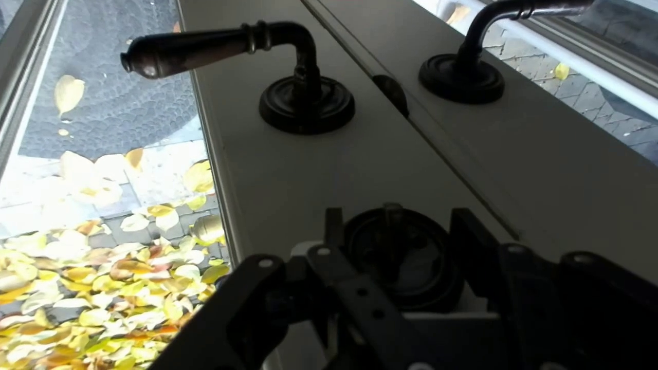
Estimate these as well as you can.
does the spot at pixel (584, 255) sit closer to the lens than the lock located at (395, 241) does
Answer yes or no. yes
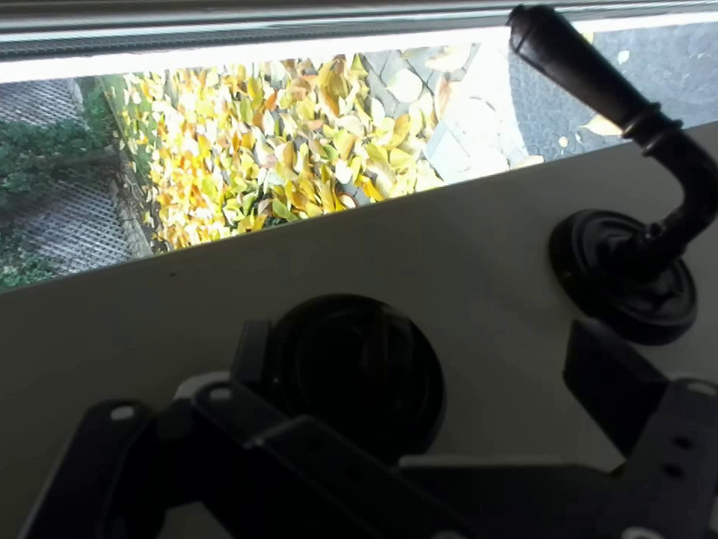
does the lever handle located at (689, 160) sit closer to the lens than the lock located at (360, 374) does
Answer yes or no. no
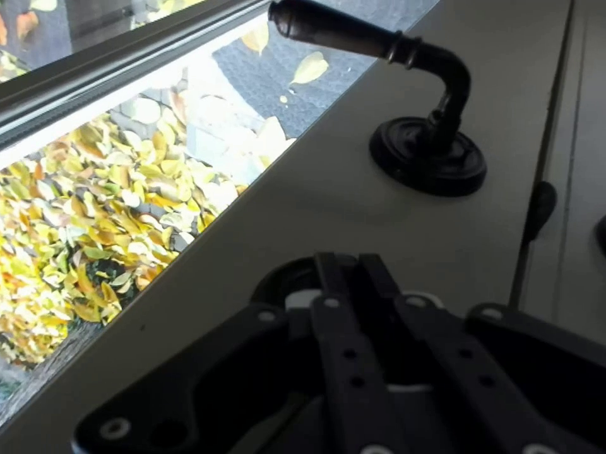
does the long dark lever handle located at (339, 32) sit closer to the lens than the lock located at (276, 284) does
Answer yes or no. no
